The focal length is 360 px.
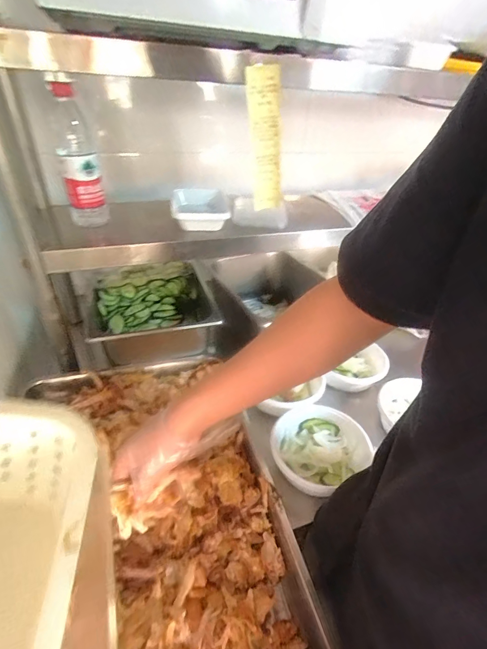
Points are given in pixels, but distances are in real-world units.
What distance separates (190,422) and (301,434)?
1.026 ft

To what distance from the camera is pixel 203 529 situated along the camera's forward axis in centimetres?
50.5

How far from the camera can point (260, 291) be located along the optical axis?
1.060 metres

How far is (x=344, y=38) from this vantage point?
0.547 meters

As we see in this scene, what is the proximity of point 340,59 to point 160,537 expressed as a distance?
78.4 centimetres

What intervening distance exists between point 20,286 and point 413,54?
100.0cm

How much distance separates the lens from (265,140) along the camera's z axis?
0.630 m

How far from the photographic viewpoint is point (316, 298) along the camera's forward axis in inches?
16.21

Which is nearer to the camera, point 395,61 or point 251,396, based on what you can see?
point 251,396

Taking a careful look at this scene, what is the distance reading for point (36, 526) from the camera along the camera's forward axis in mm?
173

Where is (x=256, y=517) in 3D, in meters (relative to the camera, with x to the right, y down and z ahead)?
(0.020, 0.288, 0.523)

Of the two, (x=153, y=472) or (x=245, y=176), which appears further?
(x=245, y=176)

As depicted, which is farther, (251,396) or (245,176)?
(245,176)

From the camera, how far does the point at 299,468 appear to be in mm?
609

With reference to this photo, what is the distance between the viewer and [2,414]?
0.154 meters

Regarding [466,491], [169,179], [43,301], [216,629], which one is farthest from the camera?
[169,179]

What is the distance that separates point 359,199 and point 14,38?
0.776m

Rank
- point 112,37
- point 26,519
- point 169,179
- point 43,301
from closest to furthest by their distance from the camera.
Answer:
point 26,519, point 112,37, point 43,301, point 169,179

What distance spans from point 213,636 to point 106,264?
0.567 m

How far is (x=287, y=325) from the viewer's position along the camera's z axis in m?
0.419

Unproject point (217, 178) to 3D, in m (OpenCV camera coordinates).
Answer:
(-0.072, -0.414, 1.030)

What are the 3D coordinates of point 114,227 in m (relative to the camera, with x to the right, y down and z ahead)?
(-0.251, -0.189, 0.713)

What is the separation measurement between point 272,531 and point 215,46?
2.249 feet
